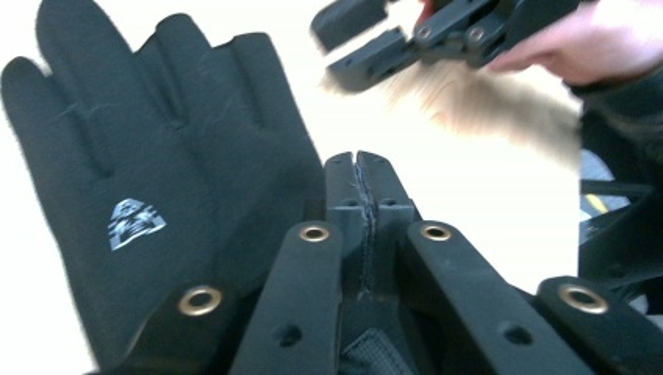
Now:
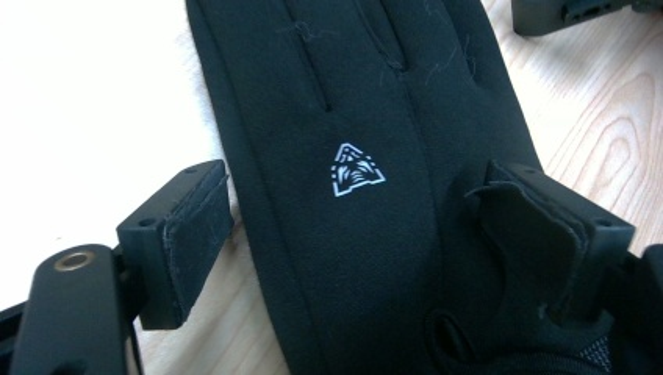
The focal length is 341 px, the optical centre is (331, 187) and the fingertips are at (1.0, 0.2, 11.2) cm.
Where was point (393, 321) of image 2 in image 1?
[203, 350]
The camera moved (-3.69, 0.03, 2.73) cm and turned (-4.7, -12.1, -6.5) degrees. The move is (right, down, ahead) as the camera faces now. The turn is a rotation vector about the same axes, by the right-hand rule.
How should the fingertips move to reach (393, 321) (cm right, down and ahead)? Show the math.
Same point in image 1: (203, 350)
Lens distortion: small
Corrected for the turn = (203, 350) rotated by (4.7, 12.1, 6.5) degrees = (269, 299)
Disparity in x = 269 - 393 = -124 px
Pixels from centre = 269 - 331 = -62 px
Depth = (focal length * move right - pixels from centre * move ahead) / disparity = (341 * (-3.69) - (-62) * 2.73) / (-124) = (-1258.29 - (-169.26)) / (-124) = -1089.03 / (-124) = 8.8 cm
Right of the camera = (x - centre x) * depth / focal length = (393 - 331) * 8.8 / 341 = 1.6 cm
Down from the camera = (y - centre y) * depth / focal length = (321 - 187) * 8.8 / 341 = 3.5 cm
Offset = (right, down, depth) - fingertips = (1.6, 3.5, 8.8) - (1.0, 0.2, 11.2) = (0.6, 3.3, -2.4) cm
Between the fingers? no
